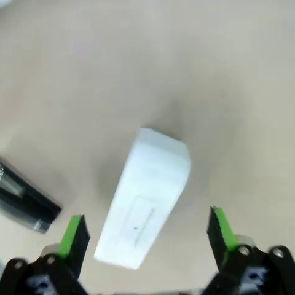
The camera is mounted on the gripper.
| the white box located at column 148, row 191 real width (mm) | 48 |
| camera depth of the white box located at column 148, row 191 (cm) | 17 |
